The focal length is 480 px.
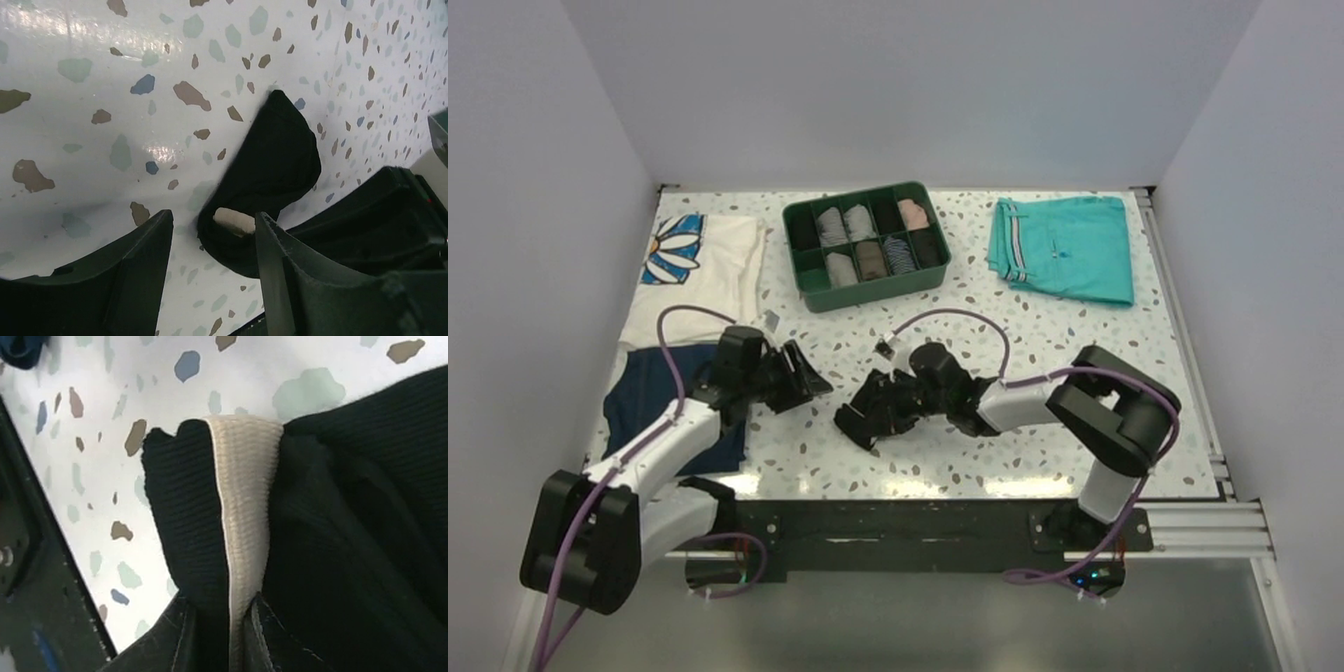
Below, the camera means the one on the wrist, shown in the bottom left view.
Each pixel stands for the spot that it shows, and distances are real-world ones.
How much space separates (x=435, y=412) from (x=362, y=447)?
0.02 meters

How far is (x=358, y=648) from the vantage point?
5.20 inches

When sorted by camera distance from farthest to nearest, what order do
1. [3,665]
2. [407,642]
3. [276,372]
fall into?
[3,665]
[276,372]
[407,642]

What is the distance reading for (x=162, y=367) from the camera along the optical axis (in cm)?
21.2

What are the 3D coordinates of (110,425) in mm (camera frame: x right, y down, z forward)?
(-57, -39, 242)

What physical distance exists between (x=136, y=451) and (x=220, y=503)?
0.377 feet

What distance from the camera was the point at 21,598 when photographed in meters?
0.32

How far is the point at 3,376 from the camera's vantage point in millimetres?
338

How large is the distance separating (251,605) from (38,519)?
0.707 ft

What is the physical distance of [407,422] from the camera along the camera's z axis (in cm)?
12.6

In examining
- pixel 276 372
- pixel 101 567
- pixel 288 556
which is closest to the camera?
pixel 288 556

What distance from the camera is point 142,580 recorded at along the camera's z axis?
22.7 centimetres

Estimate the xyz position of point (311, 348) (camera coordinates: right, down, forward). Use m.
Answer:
(0.028, -0.050, 0.157)

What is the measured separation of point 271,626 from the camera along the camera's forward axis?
0.353ft

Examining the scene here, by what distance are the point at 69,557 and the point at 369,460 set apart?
0.659ft

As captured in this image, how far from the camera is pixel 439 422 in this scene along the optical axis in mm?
120

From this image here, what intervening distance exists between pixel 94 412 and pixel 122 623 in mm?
111

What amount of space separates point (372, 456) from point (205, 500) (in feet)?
0.16

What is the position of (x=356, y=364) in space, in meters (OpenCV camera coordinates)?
(0.040, -0.042, 0.146)

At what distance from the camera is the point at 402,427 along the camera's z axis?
0.415ft

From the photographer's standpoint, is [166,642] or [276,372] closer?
[166,642]

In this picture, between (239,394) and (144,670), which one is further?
(239,394)

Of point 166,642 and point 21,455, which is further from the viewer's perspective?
point 21,455
